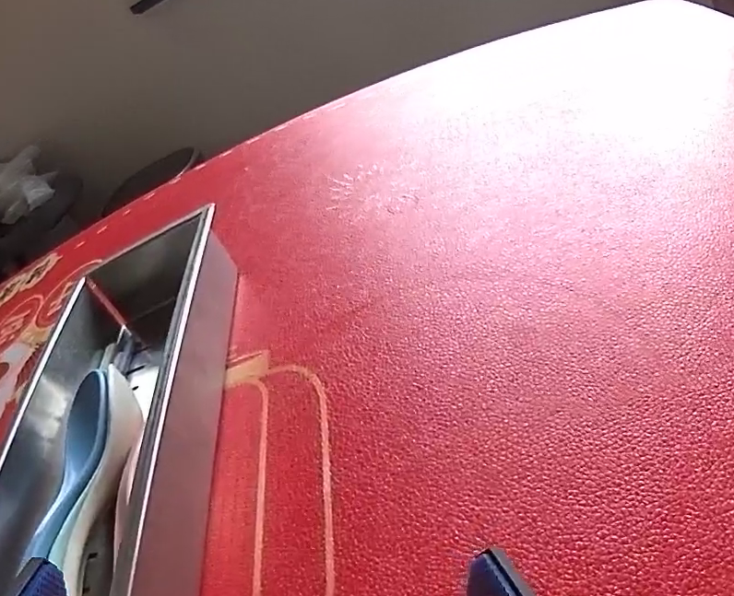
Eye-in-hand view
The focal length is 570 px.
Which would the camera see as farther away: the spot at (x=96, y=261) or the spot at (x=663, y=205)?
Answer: That would be the spot at (x=96, y=261).
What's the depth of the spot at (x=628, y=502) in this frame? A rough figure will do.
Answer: Maybe 5 inches.
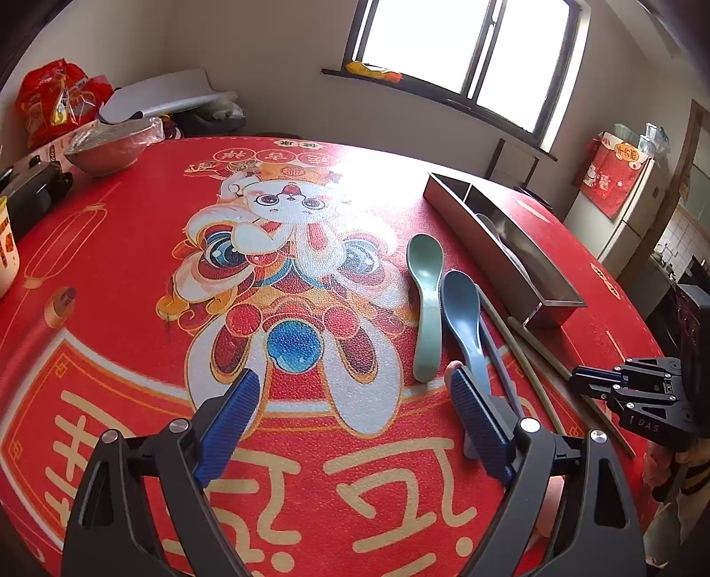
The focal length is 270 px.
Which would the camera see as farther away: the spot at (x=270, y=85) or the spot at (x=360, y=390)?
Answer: That would be the spot at (x=270, y=85).
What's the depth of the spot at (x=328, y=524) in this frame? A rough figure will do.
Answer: Maybe 4 inches.
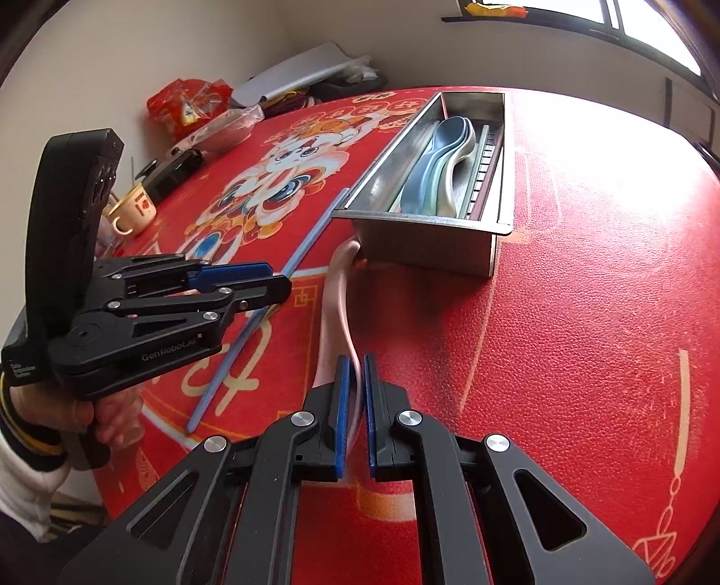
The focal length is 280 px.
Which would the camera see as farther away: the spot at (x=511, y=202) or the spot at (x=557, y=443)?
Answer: That would be the spot at (x=511, y=202).
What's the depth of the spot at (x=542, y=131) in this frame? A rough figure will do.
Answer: Maybe 9 inches.
